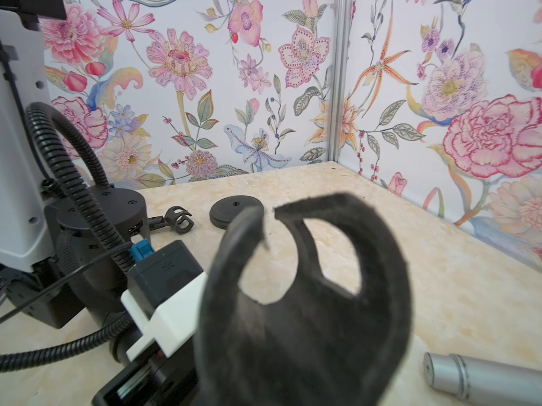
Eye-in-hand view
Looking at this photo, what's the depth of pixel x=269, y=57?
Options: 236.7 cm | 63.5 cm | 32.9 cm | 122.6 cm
63.5 cm
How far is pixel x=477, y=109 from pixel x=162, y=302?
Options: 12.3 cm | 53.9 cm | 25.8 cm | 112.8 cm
53.9 cm
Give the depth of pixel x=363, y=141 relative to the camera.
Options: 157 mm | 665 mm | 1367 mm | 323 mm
665 mm
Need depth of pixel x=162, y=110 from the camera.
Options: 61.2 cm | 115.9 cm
61.2 cm
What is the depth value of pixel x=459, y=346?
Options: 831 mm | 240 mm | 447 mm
240 mm
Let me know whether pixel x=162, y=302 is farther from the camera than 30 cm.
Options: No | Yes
No
